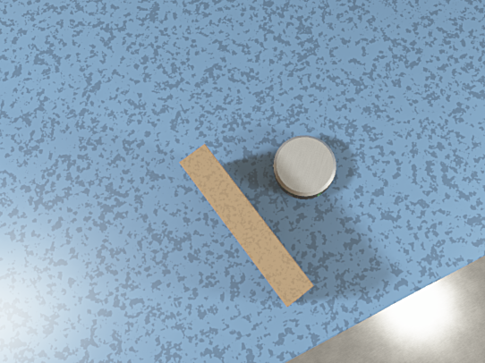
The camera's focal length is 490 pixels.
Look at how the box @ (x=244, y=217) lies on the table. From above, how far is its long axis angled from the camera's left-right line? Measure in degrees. 53 degrees
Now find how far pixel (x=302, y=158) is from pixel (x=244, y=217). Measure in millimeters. 140mm
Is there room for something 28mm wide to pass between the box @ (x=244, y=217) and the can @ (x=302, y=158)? Yes
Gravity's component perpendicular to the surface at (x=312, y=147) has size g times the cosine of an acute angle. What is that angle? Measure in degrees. 0 degrees
